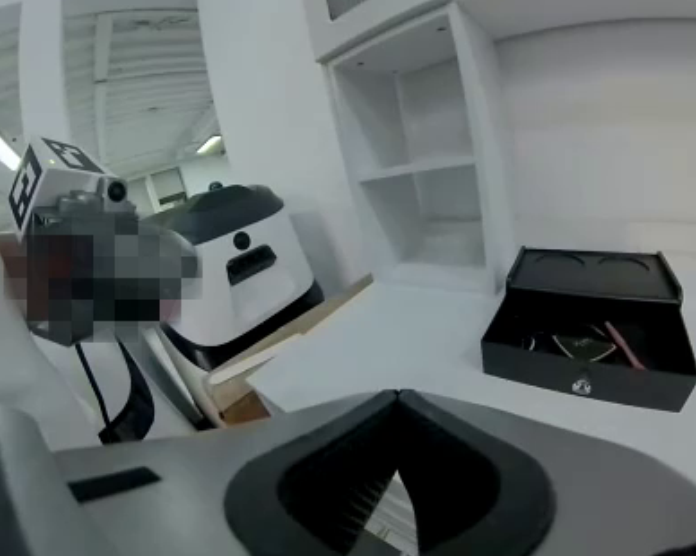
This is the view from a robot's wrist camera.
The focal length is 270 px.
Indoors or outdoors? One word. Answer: Indoors
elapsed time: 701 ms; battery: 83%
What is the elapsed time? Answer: The elapsed time is 701 ms.
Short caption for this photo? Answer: Open black box on white desk
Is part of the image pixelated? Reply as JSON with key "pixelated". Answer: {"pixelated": true}
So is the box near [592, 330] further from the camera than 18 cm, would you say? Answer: Yes.
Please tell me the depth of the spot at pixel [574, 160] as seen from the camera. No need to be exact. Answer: 42 cm.
